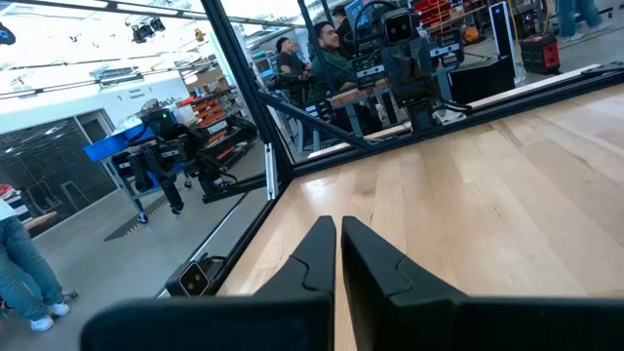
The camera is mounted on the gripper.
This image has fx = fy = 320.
What depth does the camera see the spot at column 574, row 64 at? [m] No need to be exact. Answer: 3.2
Which of the spot at column 55, row 75 and the spot at column 68, row 286 is the camera farther from? Answer: spot at column 55, row 75
For this image, determine the depth of the spot at column 526, row 113. [m] No need to be exact. Answer: 0.6
distance camera the spot at column 185, row 51
[m] No need to be exact. Answer: 5.4
is the spot at column 85, row 37 nearer to camera compared to the spot at column 498, row 25
Yes or no? Answer: no
Measure how far the spot at column 68, row 286 and the spot at column 85, row 37 are from each other. [m] No need to be exact. Answer: 3.9
